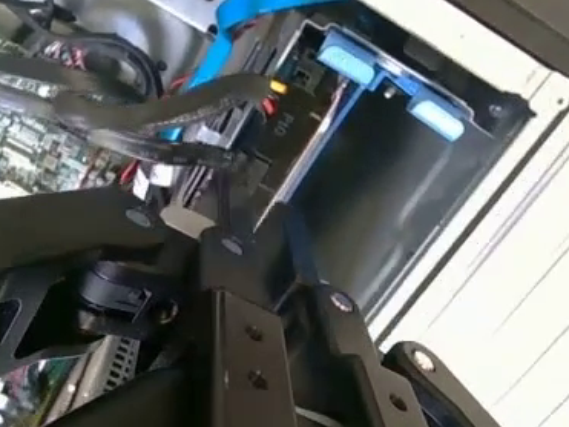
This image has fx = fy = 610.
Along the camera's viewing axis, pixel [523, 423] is 431 millimetres out.
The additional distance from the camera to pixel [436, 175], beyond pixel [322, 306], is 94 millimetres.
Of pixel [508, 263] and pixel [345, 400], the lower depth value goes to pixel [345, 400].
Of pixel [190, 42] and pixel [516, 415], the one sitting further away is pixel [516, 415].
